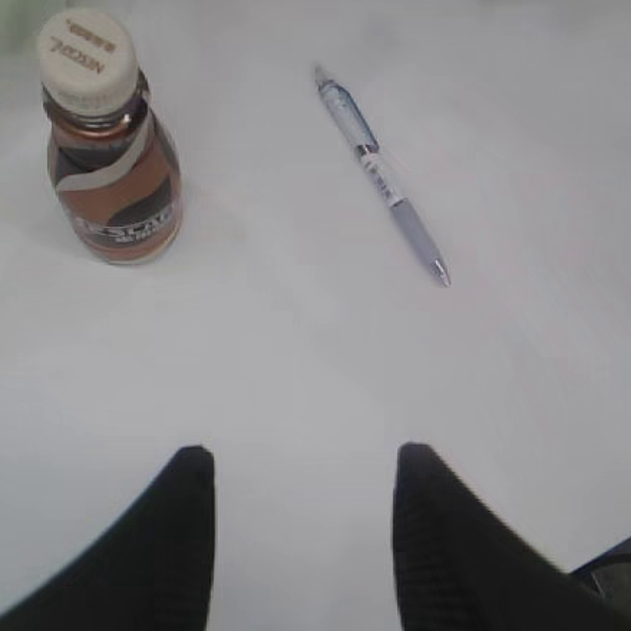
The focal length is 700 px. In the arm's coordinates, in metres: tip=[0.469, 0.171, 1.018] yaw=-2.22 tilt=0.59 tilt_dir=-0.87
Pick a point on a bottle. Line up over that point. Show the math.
Bottle: at (112, 161)
Where the gripper would land: (226, 470)
Offset right in the image ≈ -0.054 m
Offset up in the image ≈ 0.121 m
Image right, in the arm's axes = (cos(yaw), sin(yaw)) = (cos(-2.22), sin(-2.22)) = (-0.605, -0.797)
Image up, in the arm's axes = (-sin(yaw), cos(yaw)) = (0.797, -0.605)
Move = offset right × image right + offset up × image up = -0.054 × (-0.605, -0.797) + 0.121 × (0.797, -0.605) = (0.129, -0.030) m
Target = tip + move = (0.469, 0.171) + (0.129, -0.030) = (0.598, 0.141) m
Distance to move = √(0.129² + (-0.030)²) = 0.132 m
Lined up already (within 0.02 m)? 0.132 ≥ 0.02, so no
